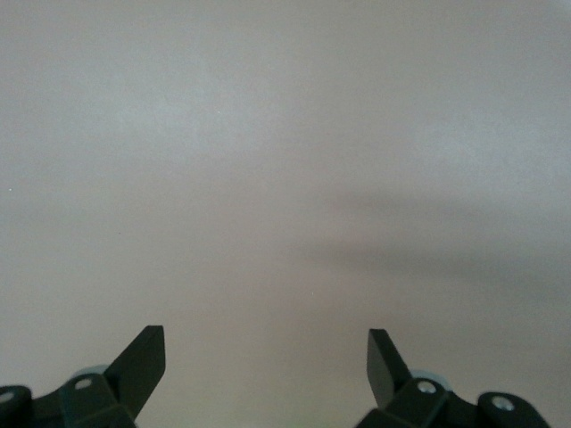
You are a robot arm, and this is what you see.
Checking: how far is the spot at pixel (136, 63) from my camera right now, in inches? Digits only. 21.9
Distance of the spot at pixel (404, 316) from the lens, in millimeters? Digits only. 621
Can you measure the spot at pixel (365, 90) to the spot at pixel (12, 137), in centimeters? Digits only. 59.3
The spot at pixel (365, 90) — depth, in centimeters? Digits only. 55.8
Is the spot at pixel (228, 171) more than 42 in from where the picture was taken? No
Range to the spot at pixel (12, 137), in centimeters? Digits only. 57.8
